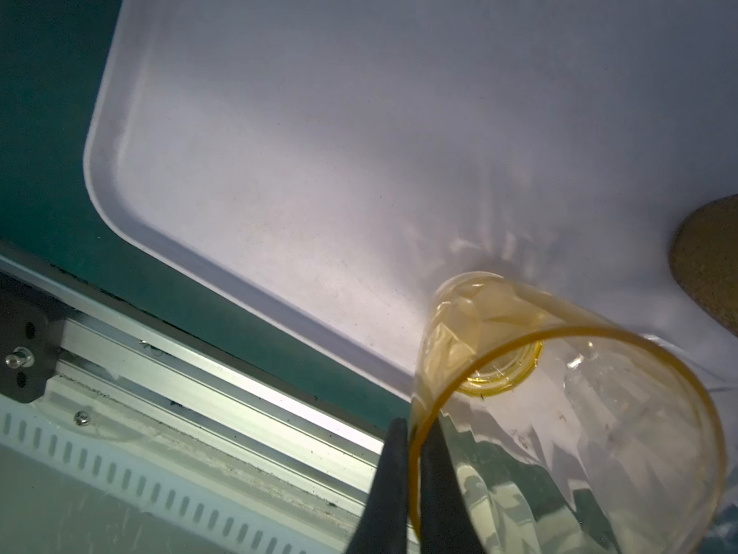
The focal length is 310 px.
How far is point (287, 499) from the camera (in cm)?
21.3
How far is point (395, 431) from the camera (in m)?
0.084
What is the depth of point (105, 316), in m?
0.196
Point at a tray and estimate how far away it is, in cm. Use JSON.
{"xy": [332, 154], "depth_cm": 16.2}
